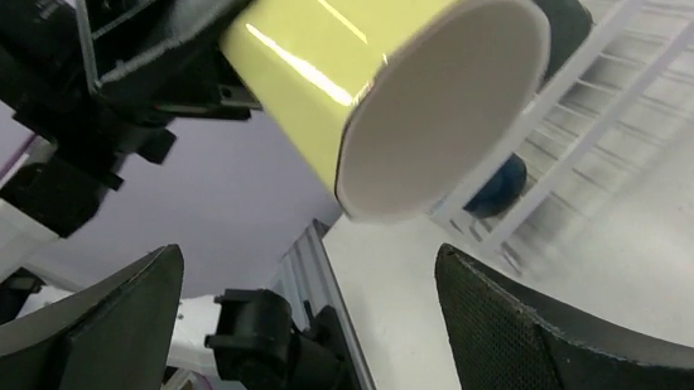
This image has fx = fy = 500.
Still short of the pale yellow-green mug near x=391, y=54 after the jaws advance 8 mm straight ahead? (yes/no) yes
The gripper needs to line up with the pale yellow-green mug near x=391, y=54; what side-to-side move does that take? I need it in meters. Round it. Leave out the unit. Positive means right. +0.02
